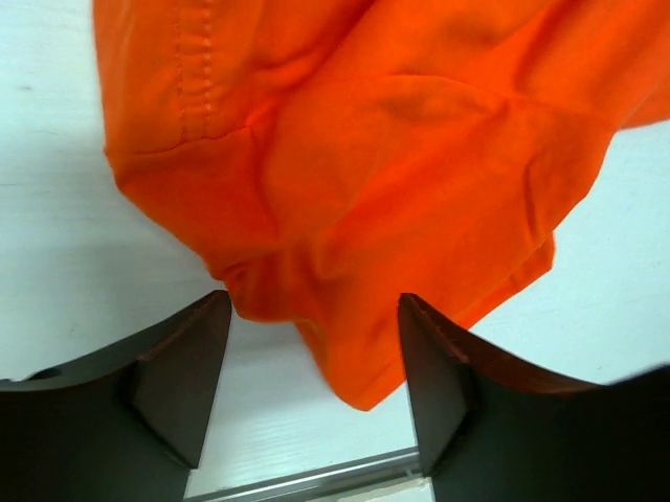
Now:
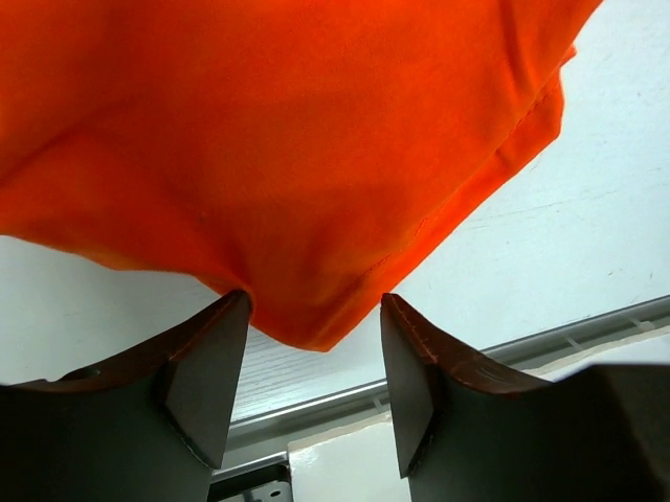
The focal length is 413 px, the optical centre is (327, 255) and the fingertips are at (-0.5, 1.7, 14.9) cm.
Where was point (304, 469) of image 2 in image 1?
out of view
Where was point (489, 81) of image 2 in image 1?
[515, 232]
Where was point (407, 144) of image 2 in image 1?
[457, 263]
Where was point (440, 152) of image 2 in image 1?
[477, 270]
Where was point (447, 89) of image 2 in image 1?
[487, 232]
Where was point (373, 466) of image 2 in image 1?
out of view
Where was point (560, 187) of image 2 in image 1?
[560, 298]
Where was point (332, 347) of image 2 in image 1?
[372, 408]
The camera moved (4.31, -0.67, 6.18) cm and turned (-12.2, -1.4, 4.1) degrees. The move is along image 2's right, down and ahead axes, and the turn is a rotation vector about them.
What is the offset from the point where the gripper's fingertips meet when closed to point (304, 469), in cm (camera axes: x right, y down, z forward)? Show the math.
Match in image 1: out of view, so can't triangulate
Estimated depth: about 23.9 cm
Right of the camera = (x - centre x) * depth / focal length = (304 - 327) * 23.9 / 413 = -1.3 cm
Down from the camera = (y - centre y) * depth / focal length = (469 - 255) * 23.9 / 413 = 12.4 cm
Offset = (right, down, depth) - fingertips = (-1.3, 12.4, 23.9) - (-0.5, 1.7, 14.9) = (-0.8, 10.7, 9.0) cm
If I closed now, would that point be between the fingertips? no
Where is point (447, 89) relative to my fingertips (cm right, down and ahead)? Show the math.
Match in image 1: (487, 232)
Lens distortion: small
Corrected for the turn = (487, 232) rotated by (12.2, 1.4, -4.1) degrees = (500, 128)
Shift in x = 500 - 447 = 53 px
Pixels from centre = 500 - 327 = 173 px
Depth = (focal length * move right - pixels from centre * move ahead) / shift = (413 * 4.31 - 173 * 6.18) / 53 = (1780.03 - 1069.14) / 53 = 710.89 / 53 = 13.4 cm
Right of the camera = (x - centre x) * depth / focal length = (447 - 327) * 13.4 / 413 = 3.9 cm
Down from the camera = (y - centre y) * depth / focal length = (89 - 255) * 13.4 / 413 = -5.4 cm
Offset = (right, down, depth) - fingertips = (3.9, -5.4, 13.4) - (-0.5, 1.7, 14.9) = (4.4, -7.1, -1.5) cm
If I closed now, would that point be between the fingertips? no
